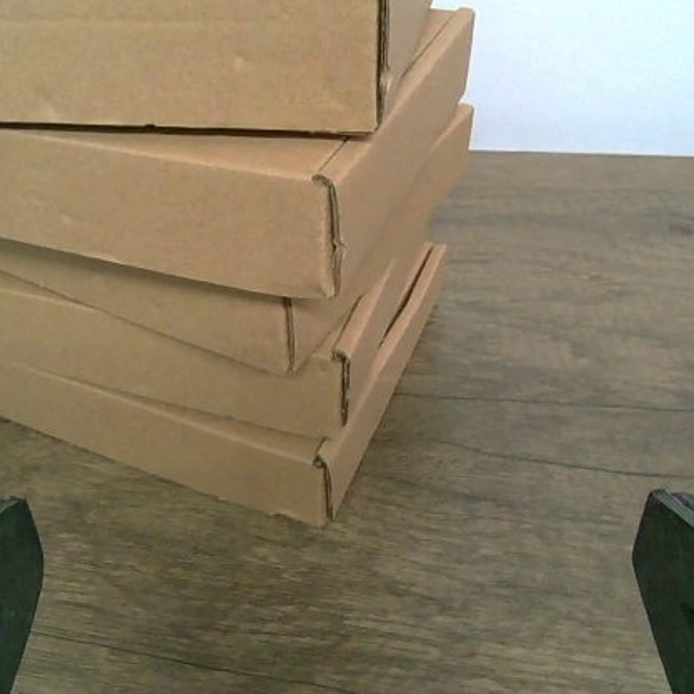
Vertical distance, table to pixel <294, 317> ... 8.6 centimetres.
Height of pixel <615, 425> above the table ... 0.0 centimetres.
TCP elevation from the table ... 10.6 centimetres.
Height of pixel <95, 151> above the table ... 12.9 centimetres.
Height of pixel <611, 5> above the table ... 8.6 centimetres.
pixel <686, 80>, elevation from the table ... 3.9 centimetres.
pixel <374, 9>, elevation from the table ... 15.9 centimetres.
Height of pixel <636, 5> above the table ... 8.6 centimetres.
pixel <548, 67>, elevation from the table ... 4.6 centimetres.
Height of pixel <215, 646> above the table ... 0.0 centimetres.
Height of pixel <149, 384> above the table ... 4.3 centimetres.
